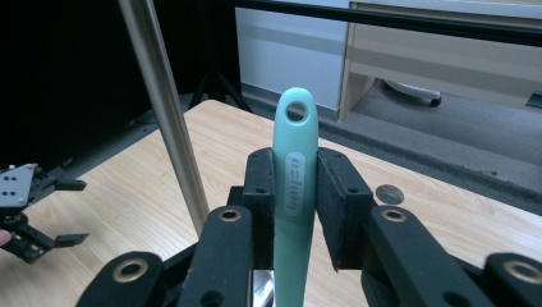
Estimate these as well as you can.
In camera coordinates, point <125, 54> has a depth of 154.4 centimeters.
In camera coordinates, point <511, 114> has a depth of 171.0 centimeters.
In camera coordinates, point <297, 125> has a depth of 9.7 centimeters.
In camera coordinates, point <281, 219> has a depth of 11.1 centimeters.
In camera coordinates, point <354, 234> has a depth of 7.8 centimeters.
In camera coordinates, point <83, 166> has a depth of 152.5 centimeters.
